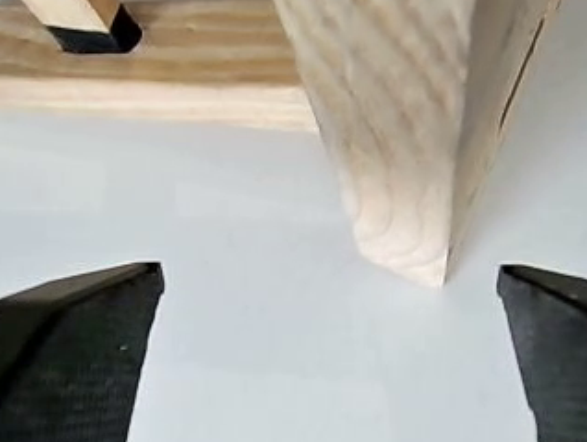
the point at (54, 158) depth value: 0.218 m
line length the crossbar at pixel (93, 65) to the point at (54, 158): 0.040 m
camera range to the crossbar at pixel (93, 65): 0.202 m
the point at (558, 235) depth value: 0.146 m
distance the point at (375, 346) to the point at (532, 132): 0.077 m
